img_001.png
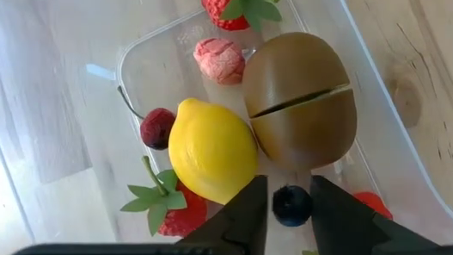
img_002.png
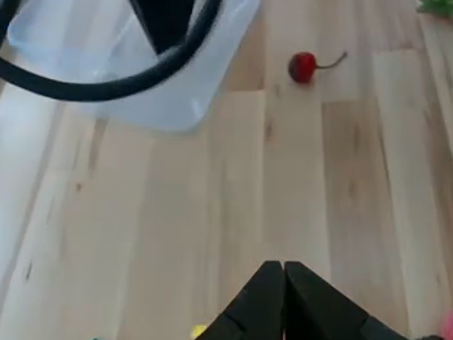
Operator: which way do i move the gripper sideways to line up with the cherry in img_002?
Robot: Right
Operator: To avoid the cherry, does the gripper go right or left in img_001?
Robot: Right
